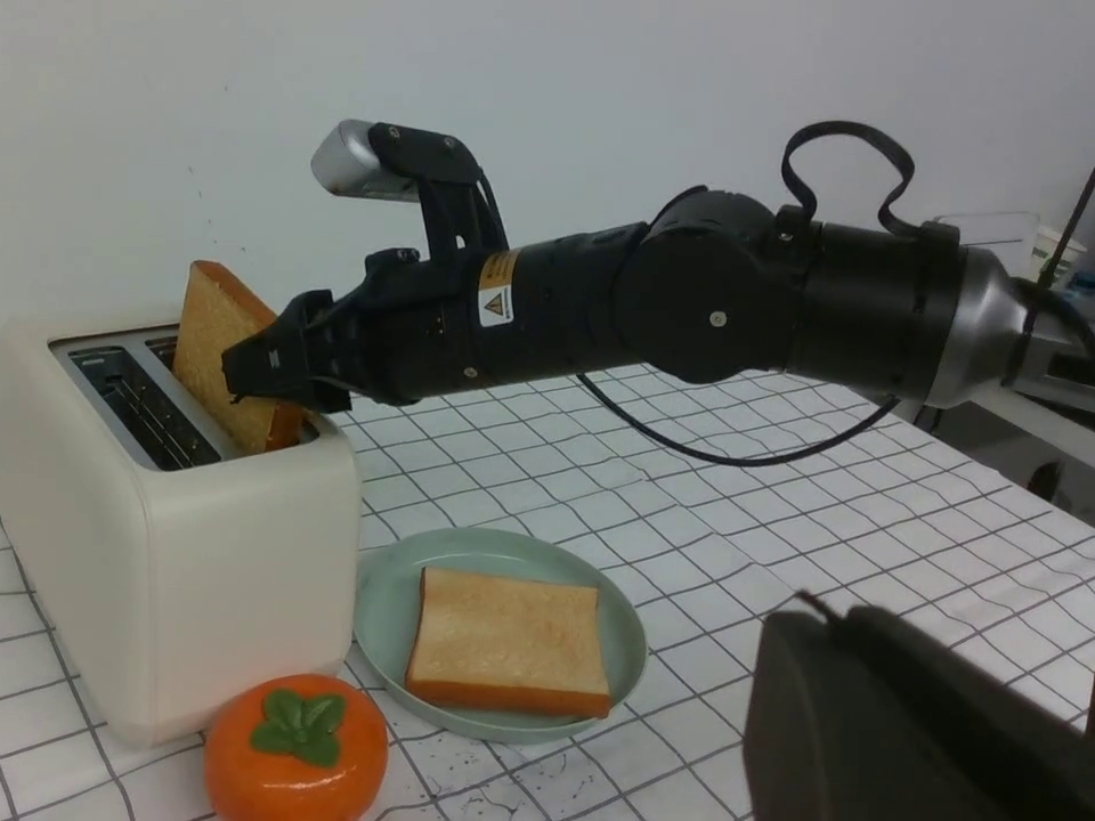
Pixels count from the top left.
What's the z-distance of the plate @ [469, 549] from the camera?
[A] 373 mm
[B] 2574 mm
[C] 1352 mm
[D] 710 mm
D
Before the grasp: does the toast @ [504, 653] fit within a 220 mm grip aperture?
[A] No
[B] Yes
B
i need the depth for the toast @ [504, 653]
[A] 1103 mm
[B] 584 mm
B
